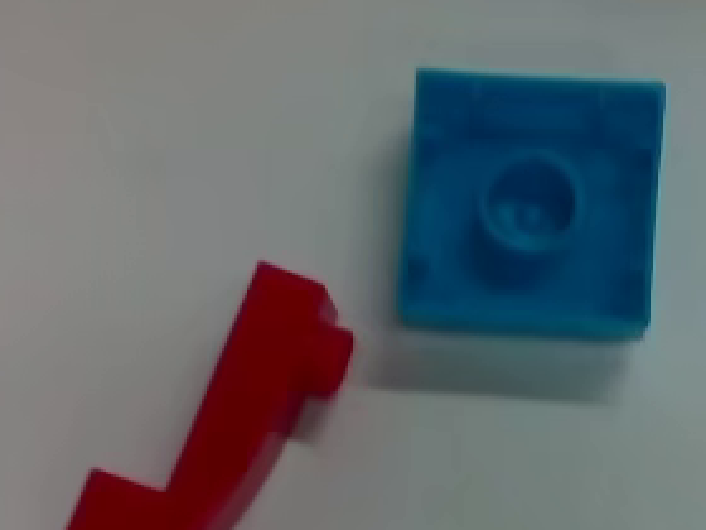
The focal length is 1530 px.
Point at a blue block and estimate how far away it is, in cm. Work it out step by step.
Location: (530, 218)
Endpoints: (522, 332), (540, 78)
Apparent span = √((540 - 522)² + (332 - 78)²) = 255 px
Actual span ≈ 3.2 cm
Depth = focal length × actual span / apparent span = 1530 × 3.2 / 255 = 19.2 cm
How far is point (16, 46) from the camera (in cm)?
20.9
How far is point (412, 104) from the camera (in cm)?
20.5
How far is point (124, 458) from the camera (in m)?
0.20
